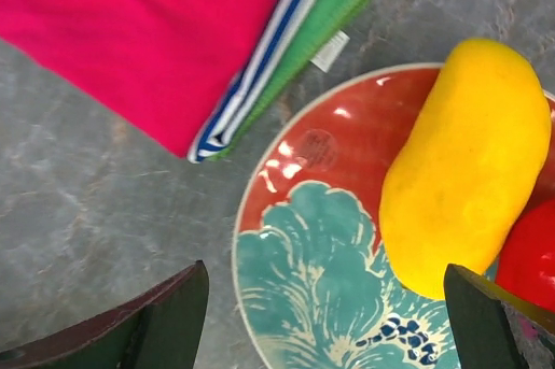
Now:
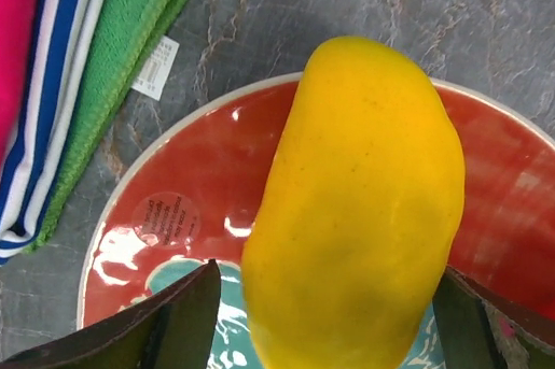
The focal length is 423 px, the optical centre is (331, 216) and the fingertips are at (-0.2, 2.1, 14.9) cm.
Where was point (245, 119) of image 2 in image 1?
[386, 89]
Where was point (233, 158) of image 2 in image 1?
[371, 114]
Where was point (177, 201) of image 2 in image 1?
[326, 138]
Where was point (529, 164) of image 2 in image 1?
out of view
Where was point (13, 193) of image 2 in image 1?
[226, 111]
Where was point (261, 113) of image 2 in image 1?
[398, 86]
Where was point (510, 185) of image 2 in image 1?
out of view
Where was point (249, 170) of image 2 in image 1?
[379, 124]
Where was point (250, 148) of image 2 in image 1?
[384, 109]
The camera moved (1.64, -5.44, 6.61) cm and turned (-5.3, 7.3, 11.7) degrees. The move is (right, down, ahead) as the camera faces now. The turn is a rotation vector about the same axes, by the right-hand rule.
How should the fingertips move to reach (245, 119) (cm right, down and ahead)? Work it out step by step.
In image 1: (386, 89)
Lens distortion: small
Corrected for the turn = (386, 89) rotated by (5.3, -7.3, -11.7) degrees = (301, 43)
Disparity in y = 43 - 119 = -76 px
Pixels from centre = 43 - 216 = -173 px
Depth = (focal length · move down - pixels from centre · move ahead) / disparity = (423 · (-5.44) - (-173) · 6.61) / (-76) = (-2301.12 - (-1143.53)) / (-76) = -1157.59 / (-76) = 15.2 cm
Right of the camera = (x - centre x) · depth / focal length = (245 - 331) · 15.2 / 423 = -3.1 cm
Down from the camera = (y - centre y) · depth / focal length = (119 - 216) · 15.2 / 423 = -3.5 cm
From the fingertips = (right, down, depth) - fingertips = (-3.1, -3.5, 15.2) - (-0.2, 2.1, 14.9) = (-2.9, -5.6, 0.3) cm
Between the fingers? no
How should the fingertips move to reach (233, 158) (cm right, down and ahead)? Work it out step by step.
In image 1: (371, 114)
Lens distortion: small
Corrected for the turn = (371, 114) rotated by (5.3, -7.3, -11.7) degrees = (292, 71)
Disparity in y = 71 - 158 = -87 px
Pixels from centre = 71 - 216 = -145 px
Depth = (focal length · move down - pixels from centre · move ahead) / disparity = (423 · (-5.44) - (-145) · 6.61) / (-87) = (-2301.12 - (-958.45)) / (-87) = -1342.67 / (-87) = 15.4 cm
Right of the camera = (x - centre x) · depth / focal length = (233 - 331) · 15.4 / 423 = -3.6 cm
Down from the camera = (y - centre y) · depth / focal length = (158 - 216) · 15.4 / 423 = -2.1 cm
From the fingertips = (right, down, depth) - fingertips = (-3.6, -2.1, 15.4) - (-0.2, 2.1, 14.9) = (-3.4, -4.2, 0.5) cm
Between the fingers? no
